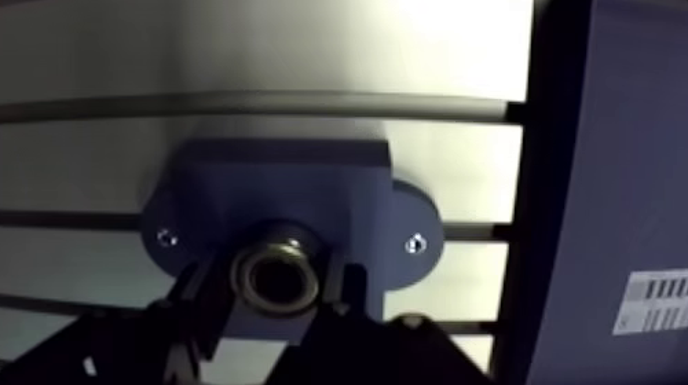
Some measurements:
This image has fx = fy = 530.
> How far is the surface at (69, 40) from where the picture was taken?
176 mm
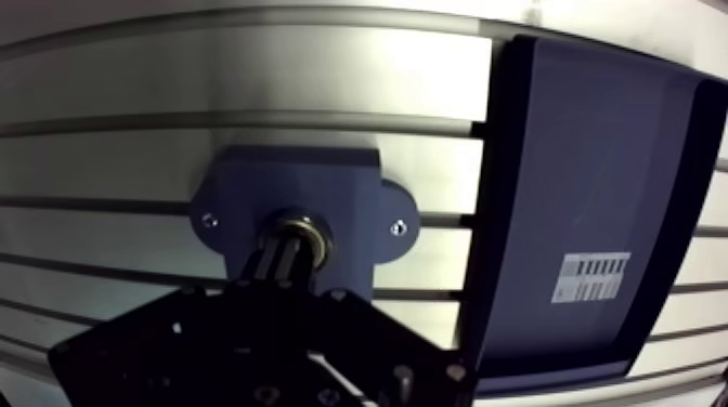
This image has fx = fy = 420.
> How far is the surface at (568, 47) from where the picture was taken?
155 mm
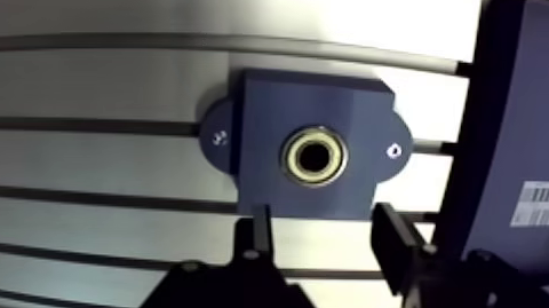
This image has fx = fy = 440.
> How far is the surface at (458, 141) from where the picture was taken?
257 mm
